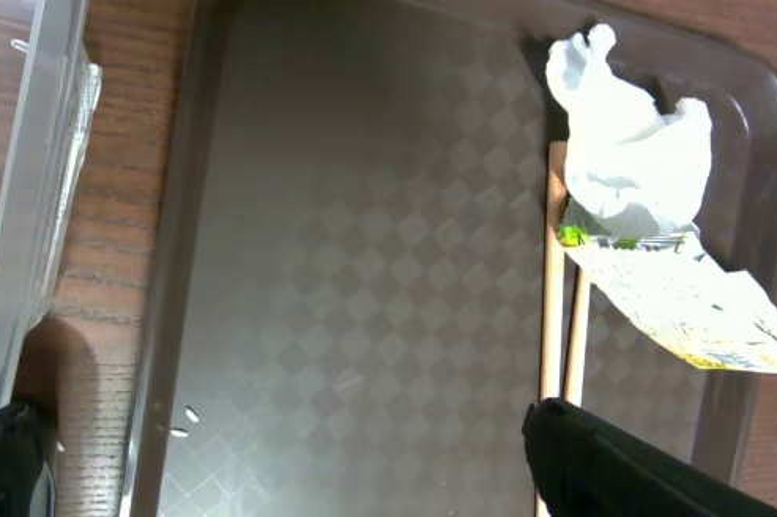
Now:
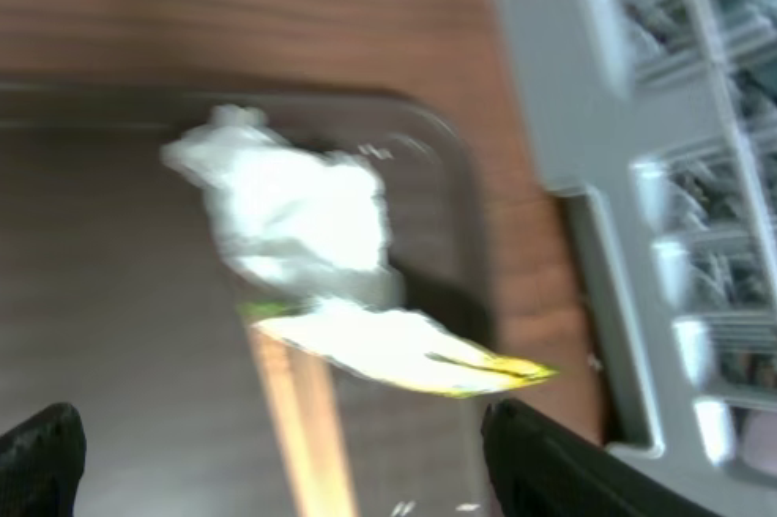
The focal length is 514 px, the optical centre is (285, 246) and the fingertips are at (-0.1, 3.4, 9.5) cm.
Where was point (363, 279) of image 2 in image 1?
[680, 233]
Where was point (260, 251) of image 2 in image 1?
[592, 181]
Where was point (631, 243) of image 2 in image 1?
out of view
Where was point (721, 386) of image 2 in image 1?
out of view
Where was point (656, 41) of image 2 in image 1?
out of view
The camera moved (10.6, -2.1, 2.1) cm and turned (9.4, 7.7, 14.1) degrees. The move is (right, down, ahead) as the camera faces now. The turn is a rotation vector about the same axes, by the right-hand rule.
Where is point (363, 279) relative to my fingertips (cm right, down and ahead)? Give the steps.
Same point in image 1: (680, 233)
Lens distortion: small
With the camera's turn undone = (680, 233) rotated by (-9.4, -7.7, -14.1) degrees = (575, 235)
Shift in x = 575 - 363 = 212 px
Pixels from centre = 575 - 285 = 290 px
Depth = (focal length · move right - pixels from centre · move ahead) / shift = (514 · 10.6 - 290 · 2.1) / 212 = (5448.4 - 609) / 212 = 4839.4 / 212 = 22.8 cm
Right of the camera = (x - centre x) · depth / focal length = (363 - 285) · 22.8 / 514 = 3.5 cm
Down from the camera = (y - centre y) · depth / focal length = (279 - 246) · 22.8 / 514 = 1.5 cm
Offset = (right, down, depth) - fingertips = (3.5, 1.5, 22.8) - (-0.1, 3.4, 9.5) = (3.6, -1.9, 13.3) cm
Between the fingers? no
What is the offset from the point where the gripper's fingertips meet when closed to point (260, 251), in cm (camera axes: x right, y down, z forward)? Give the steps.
Same point in image 1: (592, 181)
Lens distortion: small
With the camera's turn undone = (592, 181) rotated by (-9.4, -7.7, -14.1) degrees = (488, 208)
Shift in x = 488 - 260 = 228 px
Pixels from centre = 488 - 285 = 203 px
Depth = (focal length · move right - pixels from centre · move ahead) / shift = (514 · 10.6 - 203 · 2.1) / 228 = (5448.4 - 426.3) / 228 = 5022.1 / 228 = 22.0 cm
Right of the camera = (x - centre x) · depth / focal length = (260 - 285) · 22.0 / 514 = -1.1 cm
Down from the camera = (y - centre y) · depth / focal length = (251 - 246) · 22.0 / 514 = 0.2 cm
Offset = (right, down, depth) - fingertips = (-1.1, 0.2, 22.0) - (-0.1, 3.4, 9.5) = (-1.0, -3.2, 12.5) cm
Between the fingers? no
